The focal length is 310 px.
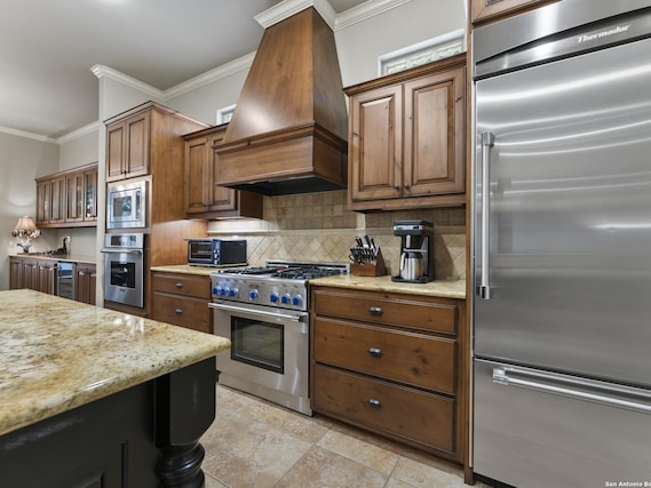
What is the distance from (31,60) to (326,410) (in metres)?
4.76

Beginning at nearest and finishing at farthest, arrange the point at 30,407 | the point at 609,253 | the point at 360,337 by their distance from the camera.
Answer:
the point at 30,407
the point at 609,253
the point at 360,337

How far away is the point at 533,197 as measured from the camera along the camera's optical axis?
1.31 m

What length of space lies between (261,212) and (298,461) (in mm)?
2201

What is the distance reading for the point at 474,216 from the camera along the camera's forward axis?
4.74 ft

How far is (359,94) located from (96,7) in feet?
7.99

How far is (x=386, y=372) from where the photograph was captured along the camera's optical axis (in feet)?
5.82

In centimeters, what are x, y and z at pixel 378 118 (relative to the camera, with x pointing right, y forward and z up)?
(38, 215, 88)

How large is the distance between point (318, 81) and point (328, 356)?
200 cm

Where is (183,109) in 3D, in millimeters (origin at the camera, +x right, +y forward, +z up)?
(-1794, 3990, 1718)

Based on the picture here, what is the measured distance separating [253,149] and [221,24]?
53.5 inches

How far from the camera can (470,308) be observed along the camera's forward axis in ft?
4.81

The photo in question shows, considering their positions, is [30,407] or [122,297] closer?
[30,407]

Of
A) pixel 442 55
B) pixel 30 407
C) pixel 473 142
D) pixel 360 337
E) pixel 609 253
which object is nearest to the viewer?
pixel 30 407

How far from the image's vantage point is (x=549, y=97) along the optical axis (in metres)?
1.29

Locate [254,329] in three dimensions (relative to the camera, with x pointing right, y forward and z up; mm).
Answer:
(-534, 2366, -654)

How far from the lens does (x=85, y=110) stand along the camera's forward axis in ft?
16.0

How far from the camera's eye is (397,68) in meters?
2.57

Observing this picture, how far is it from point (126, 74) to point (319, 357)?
3.99 m

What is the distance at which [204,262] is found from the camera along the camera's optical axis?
120 inches

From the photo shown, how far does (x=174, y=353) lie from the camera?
657mm

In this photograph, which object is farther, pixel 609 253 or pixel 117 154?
pixel 117 154
